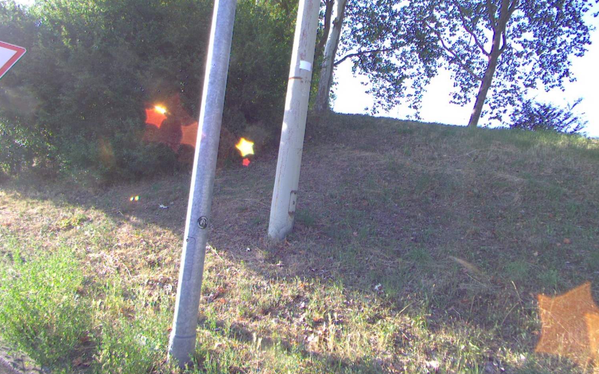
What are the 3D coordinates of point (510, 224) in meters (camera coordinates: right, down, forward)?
(3.36, 0.57, 6.20)

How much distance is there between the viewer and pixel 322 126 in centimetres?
1262

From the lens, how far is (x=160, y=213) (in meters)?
6.95

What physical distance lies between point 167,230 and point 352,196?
3297 millimetres

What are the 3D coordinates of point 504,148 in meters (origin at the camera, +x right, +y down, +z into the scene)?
(5.11, -0.93, 9.78)

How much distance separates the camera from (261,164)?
9.67 m

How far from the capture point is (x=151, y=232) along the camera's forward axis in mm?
6256

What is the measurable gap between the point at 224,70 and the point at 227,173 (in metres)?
6.52

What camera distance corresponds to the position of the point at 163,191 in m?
7.74

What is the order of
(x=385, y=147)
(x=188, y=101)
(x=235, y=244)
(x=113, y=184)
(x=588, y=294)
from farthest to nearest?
(x=385, y=147) > (x=188, y=101) > (x=113, y=184) > (x=235, y=244) > (x=588, y=294)

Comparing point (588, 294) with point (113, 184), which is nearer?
point (588, 294)

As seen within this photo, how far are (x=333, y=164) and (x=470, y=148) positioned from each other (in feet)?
11.7

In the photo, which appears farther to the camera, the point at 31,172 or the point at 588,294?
the point at 31,172

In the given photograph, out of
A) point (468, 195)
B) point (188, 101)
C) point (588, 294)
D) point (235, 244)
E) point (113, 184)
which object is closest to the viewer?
point (588, 294)

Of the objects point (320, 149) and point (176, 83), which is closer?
point (176, 83)

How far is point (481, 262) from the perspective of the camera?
5.00 m

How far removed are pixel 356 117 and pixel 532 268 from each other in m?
9.45

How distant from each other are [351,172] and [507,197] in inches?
122

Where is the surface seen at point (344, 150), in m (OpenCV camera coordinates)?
(1.18, -0.92, 10.31)

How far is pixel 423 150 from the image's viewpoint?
10.0 metres

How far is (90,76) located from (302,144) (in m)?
5.44

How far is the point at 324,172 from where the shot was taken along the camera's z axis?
348 inches

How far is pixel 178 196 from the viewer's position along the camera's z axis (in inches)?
297
